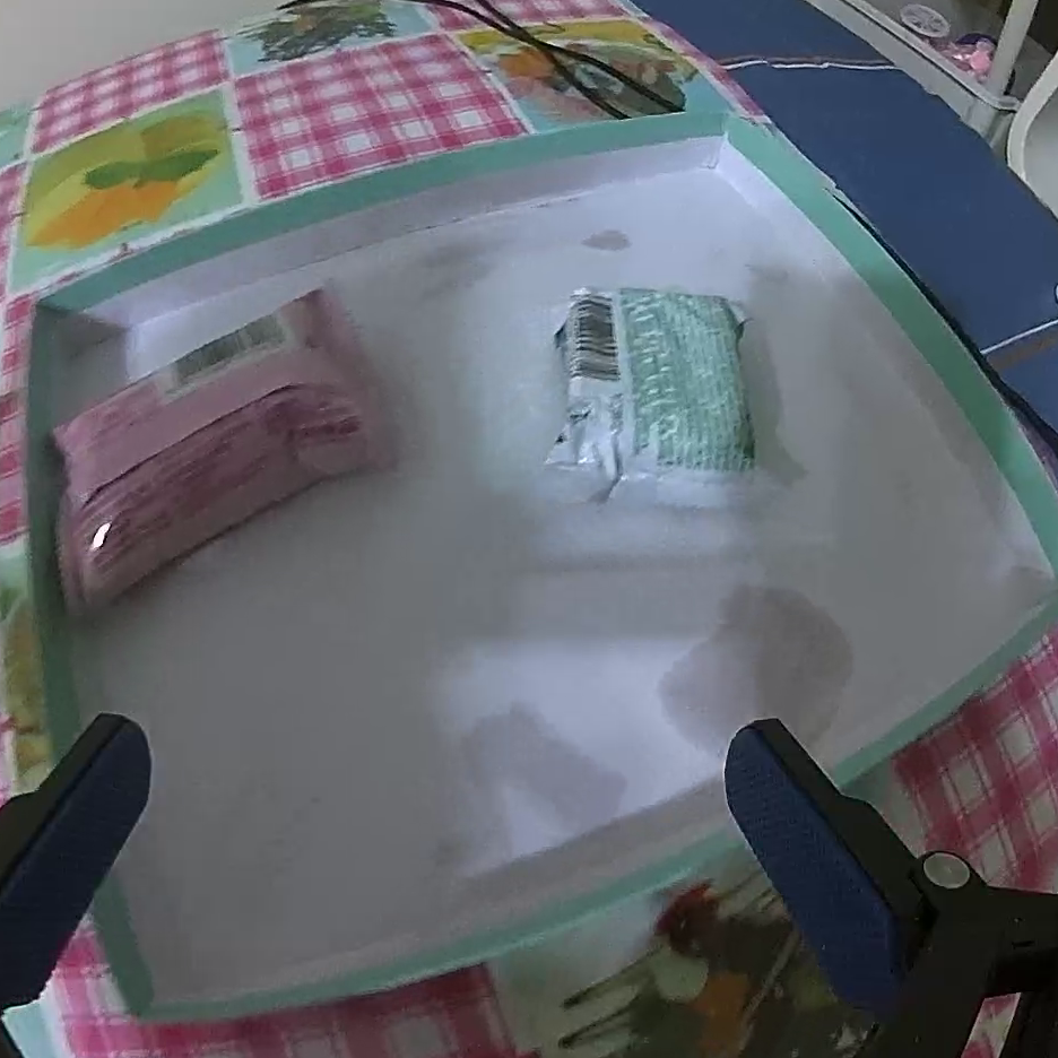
will need to grip the pink packet, how wide is it
Answer:
About 0.047 m across.
Estimate the camera's range to the pink packet.
Answer:
That's 0.174 m.
